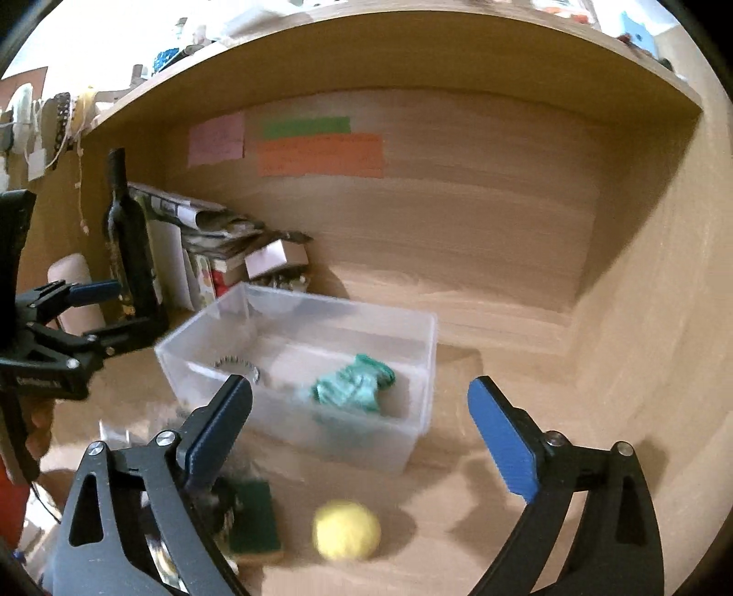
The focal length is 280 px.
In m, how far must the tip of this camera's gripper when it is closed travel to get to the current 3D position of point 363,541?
0.116

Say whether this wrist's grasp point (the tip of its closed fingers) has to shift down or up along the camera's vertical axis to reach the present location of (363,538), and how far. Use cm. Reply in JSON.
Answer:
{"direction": "down", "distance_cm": 11.4}

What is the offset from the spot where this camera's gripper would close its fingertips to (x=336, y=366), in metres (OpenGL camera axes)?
(-0.031, -0.040, -0.212)

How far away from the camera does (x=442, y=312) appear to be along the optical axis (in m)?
0.431

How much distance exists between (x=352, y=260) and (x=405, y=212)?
11.3 centimetres

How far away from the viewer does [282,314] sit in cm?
36.2

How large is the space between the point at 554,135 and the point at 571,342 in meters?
0.297

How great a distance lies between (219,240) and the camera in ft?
1.186

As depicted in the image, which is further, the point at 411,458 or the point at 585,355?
the point at 585,355

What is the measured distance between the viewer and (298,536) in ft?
0.520

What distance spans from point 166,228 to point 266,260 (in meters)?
0.176

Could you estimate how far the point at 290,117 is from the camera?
1.166 feet

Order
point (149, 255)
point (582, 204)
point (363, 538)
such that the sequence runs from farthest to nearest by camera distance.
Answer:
point (149, 255), point (582, 204), point (363, 538)

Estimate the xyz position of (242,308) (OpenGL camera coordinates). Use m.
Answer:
(-0.161, -0.005, -0.364)

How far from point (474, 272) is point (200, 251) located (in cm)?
40.5

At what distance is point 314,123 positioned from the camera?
35.3cm

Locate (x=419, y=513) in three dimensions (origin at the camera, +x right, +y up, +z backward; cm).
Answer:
(4.8, -16.9, -18.0)

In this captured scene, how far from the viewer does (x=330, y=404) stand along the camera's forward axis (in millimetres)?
258

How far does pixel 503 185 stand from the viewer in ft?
1.049

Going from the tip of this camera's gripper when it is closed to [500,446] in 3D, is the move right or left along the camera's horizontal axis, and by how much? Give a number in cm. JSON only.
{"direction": "right", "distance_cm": 4.5}

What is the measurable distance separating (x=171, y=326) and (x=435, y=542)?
0.468 m

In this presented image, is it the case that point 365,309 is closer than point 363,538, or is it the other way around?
point 363,538

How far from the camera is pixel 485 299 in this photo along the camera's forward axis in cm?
39.9

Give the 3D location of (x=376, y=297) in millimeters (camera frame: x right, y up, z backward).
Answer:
(26, 11, -454)

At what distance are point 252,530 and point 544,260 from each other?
45.6 centimetres

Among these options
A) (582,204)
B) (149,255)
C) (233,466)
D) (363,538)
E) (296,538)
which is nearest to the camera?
(363,538)
